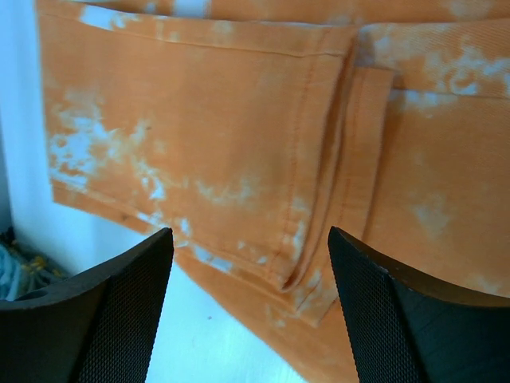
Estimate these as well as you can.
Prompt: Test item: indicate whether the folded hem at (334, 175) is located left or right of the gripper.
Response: The answer is right.

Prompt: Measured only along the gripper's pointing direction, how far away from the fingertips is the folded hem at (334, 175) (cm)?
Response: Around 3.6 cm forward.

